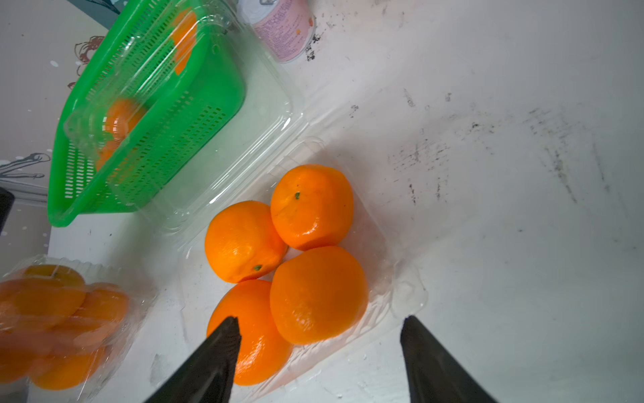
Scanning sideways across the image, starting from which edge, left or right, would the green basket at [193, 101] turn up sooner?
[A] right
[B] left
[B] left
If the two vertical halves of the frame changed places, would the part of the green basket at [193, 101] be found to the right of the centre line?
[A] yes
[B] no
[A] yes
